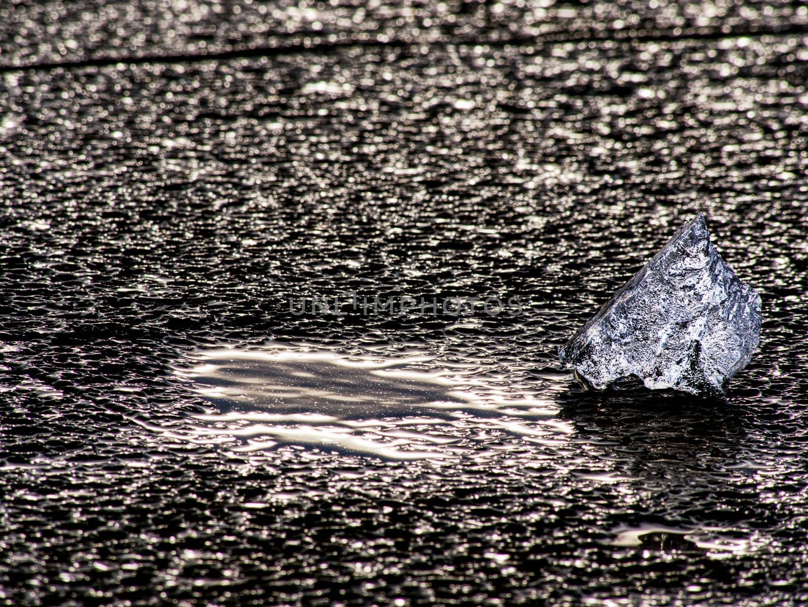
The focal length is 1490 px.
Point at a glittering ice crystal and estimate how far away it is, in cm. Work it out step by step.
Location: (672, 321)
Endpoints: (575, 372), (747, 285)
Size in the image = √((747 - 575)² + (372 - 285)²) = 193 px
Real size ≈ 14.0 cm
Distance = focal length × real size / size in the image = 1490 × 14.0 / 193 = 108.1 cm
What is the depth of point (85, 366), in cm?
109.7
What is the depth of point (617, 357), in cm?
108.5
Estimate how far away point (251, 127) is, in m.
1.56
